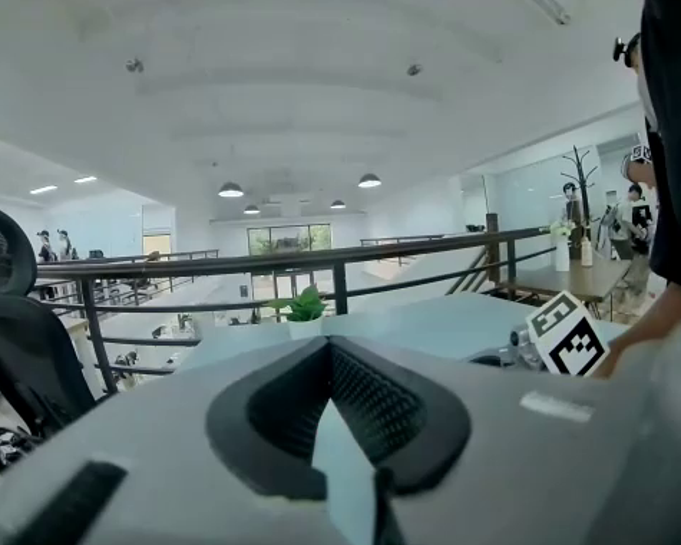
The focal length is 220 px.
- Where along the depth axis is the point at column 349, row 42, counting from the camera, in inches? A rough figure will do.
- 76 inches
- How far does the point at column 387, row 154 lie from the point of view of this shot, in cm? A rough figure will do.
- 532 centimeters
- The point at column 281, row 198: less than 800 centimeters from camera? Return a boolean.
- true
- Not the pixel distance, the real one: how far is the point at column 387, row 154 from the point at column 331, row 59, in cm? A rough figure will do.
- 339 centimeters
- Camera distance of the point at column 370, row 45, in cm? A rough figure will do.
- 200 centimeters
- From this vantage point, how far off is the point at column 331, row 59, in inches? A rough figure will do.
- 88 inches
